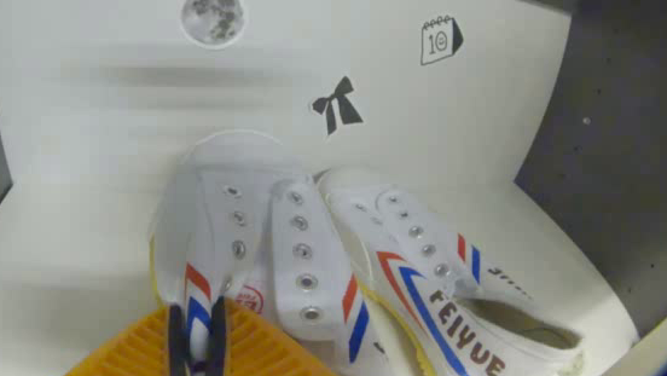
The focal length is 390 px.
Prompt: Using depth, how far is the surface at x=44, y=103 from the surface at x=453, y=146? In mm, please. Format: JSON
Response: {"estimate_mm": 359}

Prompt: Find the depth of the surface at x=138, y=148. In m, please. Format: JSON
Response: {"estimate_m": 0.265}

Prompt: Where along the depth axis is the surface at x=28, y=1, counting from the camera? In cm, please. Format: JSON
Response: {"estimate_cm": 16.0}

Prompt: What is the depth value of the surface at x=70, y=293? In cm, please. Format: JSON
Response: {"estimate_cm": 20.7}

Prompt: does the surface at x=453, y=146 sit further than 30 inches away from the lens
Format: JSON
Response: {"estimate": false}

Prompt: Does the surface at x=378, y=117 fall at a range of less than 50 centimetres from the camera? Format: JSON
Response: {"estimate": true}

